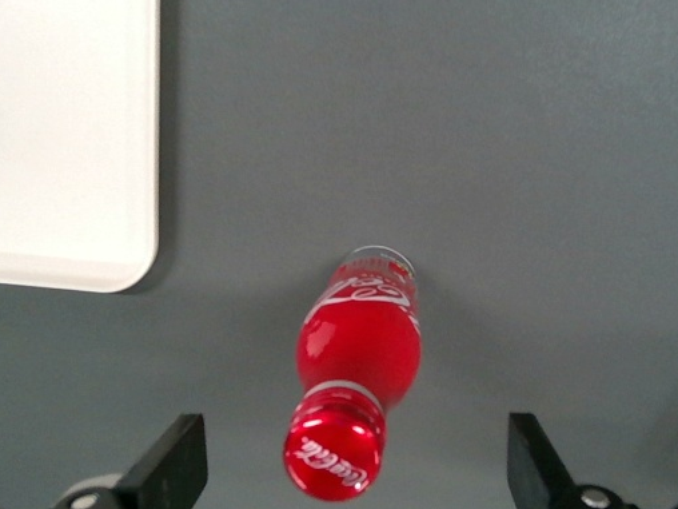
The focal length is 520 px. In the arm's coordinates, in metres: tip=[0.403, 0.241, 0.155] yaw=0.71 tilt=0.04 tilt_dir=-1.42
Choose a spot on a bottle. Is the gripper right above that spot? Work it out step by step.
Bottle: at (358, 342)
Going straight down, the gripper lands at: (351, 423)
Error right in the picture: about -0.001 m
Error up in the picture: about 0.010 m
Picture right, in the arm's axes = (cos(yaw), sin(yaw)) = (cos(0.71), sin(0.71)) = (0.758, 0.652)
Picture up, in the arm's axes = (-sin(yaw), cos(yaw)) = (-0.652, 0.758)
Move = error right * picture right + error up * picture up = -0.001 * (0.758, 0.652) + 0.010 * (-0.652, 0.758) = (-0.007, 0.007) m
Target = tip + move = (0.403, 0.241) + (-0.007, 0.007) = (0.396, 0.248) m
Length of the move = sqrt((-0.007)^2 + 0.007^2) = 0.010 m
Lined up (within 0.02 m)? 0.010 < 0.02, so yes
